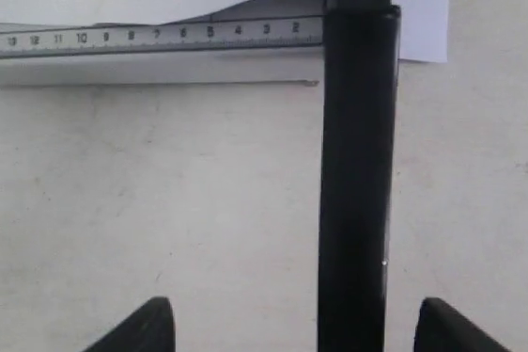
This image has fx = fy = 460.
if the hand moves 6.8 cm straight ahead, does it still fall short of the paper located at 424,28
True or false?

true

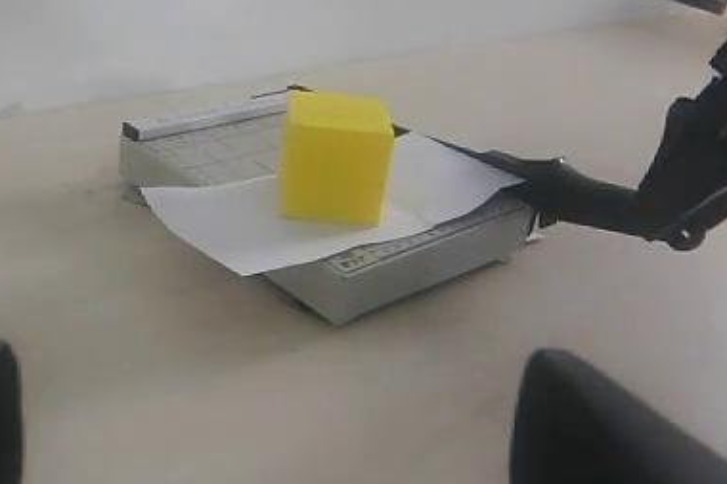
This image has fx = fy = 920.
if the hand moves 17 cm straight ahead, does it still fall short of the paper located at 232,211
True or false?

true

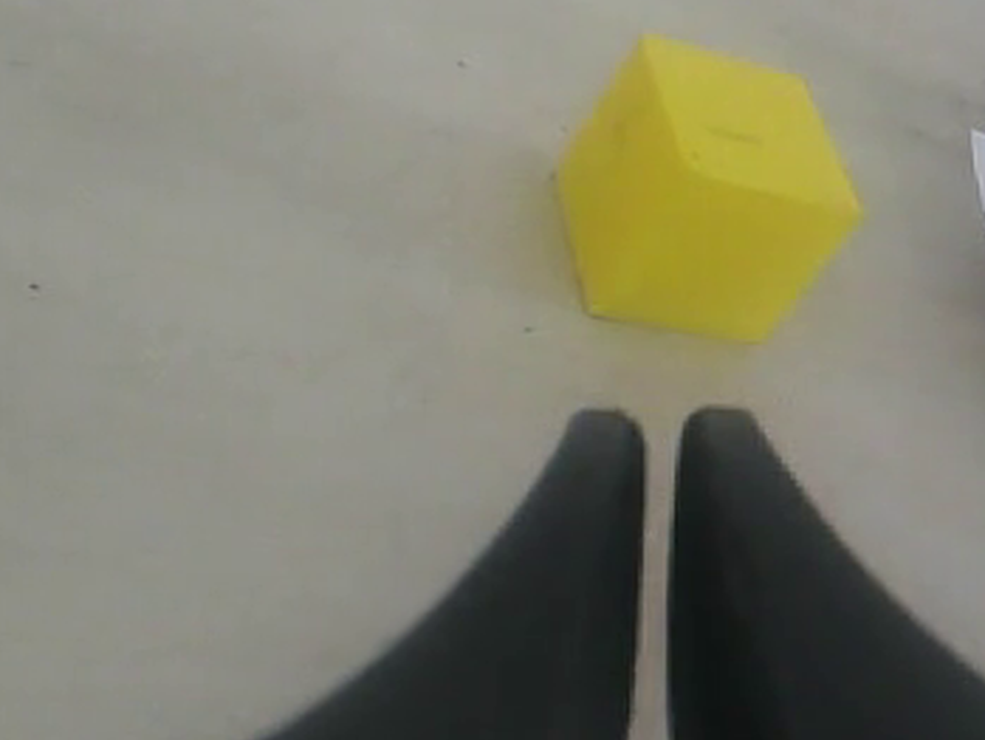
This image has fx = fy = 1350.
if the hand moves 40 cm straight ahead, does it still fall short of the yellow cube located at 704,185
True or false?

false

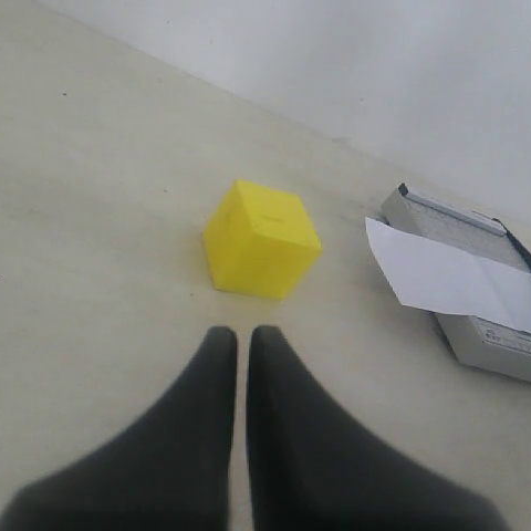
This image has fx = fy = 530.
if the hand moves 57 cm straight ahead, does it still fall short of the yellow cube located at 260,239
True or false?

false

